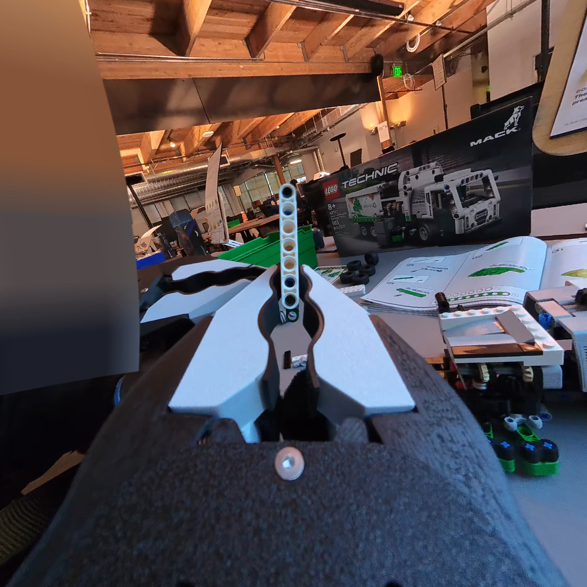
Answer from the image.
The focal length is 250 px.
camera-to-spot at (570, 59) distance: 31.2 centimetres
the spot at (136, 123) distance to camera: 332.3 centimetres
camera depth of the spot at (310, 367): 7.4 centimetres
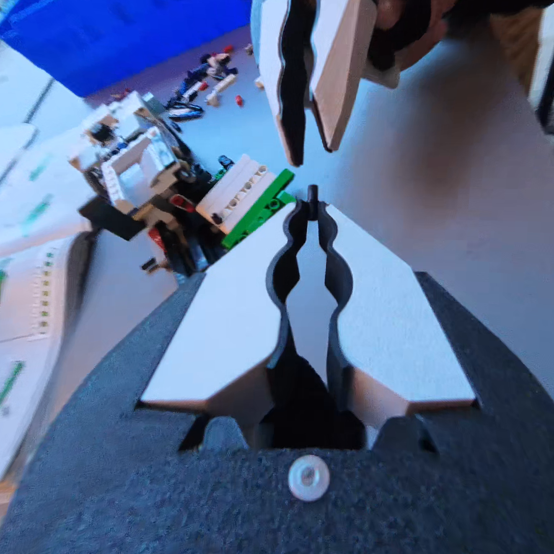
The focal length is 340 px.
camera-to-spot at (279, 434) distance: 18.0 centimetres
the spot at (8, 153) distance to camera: 48.0 centimetres
camera depth of the spot at (389, 200): 20.7 centimetres
